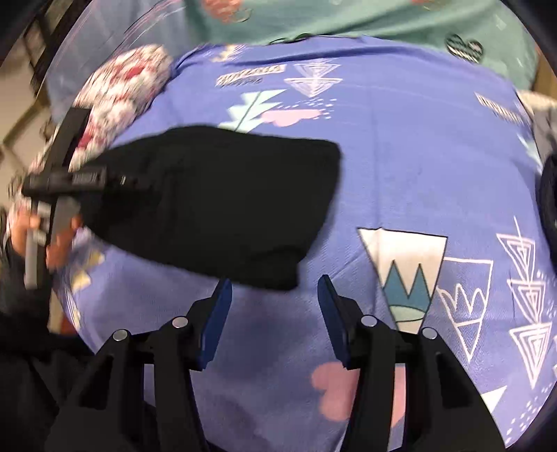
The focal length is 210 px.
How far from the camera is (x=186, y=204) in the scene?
0.679 feet

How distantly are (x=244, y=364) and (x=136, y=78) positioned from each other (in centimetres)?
74.0

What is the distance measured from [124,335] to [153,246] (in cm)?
15.2

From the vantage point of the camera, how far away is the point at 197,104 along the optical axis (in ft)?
1.27

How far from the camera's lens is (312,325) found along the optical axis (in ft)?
0.44

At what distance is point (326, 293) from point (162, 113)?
54.8 cm

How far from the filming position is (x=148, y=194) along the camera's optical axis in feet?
0.72

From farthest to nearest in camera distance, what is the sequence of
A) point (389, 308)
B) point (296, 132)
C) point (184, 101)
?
point (184, 101), point (296, 132), point (389, 308)

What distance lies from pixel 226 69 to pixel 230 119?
26.7 cm

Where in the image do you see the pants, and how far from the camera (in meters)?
[222,201], 0.201 meters

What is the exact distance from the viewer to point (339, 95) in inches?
11.67

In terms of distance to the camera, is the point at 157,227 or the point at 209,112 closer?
the point at 157,227

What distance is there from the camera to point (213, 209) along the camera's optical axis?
7.80 inches

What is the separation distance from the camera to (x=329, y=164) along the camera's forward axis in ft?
0.70

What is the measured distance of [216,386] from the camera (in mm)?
115

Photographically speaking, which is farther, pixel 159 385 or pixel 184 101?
pixel 184 101

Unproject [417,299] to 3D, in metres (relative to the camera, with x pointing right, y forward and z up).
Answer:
(0.106, 0.128, -0.054)

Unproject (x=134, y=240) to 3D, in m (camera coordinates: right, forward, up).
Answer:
(-0.160, 0.203, -0.016)
